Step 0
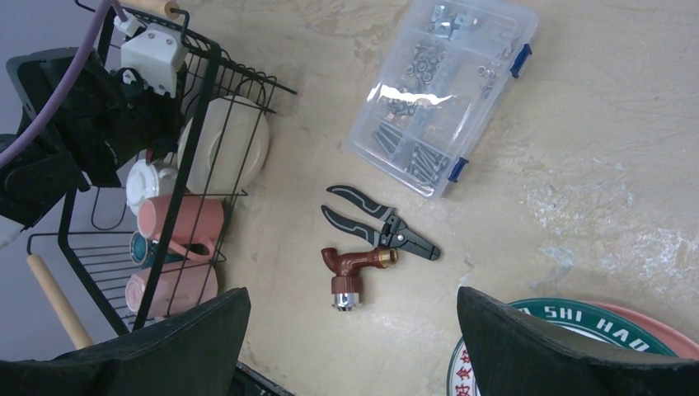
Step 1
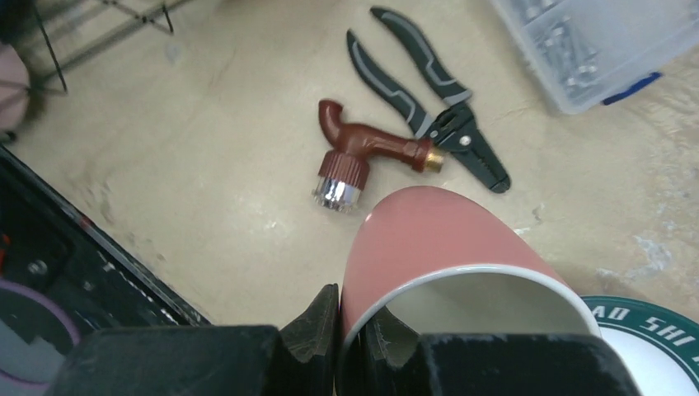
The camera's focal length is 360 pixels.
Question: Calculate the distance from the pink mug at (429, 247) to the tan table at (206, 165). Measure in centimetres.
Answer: 26.9

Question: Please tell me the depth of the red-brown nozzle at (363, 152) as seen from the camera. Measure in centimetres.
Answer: 27.6

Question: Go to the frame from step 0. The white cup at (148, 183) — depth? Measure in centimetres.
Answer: 62.3

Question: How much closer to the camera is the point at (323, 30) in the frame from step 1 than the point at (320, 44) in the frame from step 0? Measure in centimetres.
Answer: 21.9

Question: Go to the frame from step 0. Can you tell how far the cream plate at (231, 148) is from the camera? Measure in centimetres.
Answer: 48.9

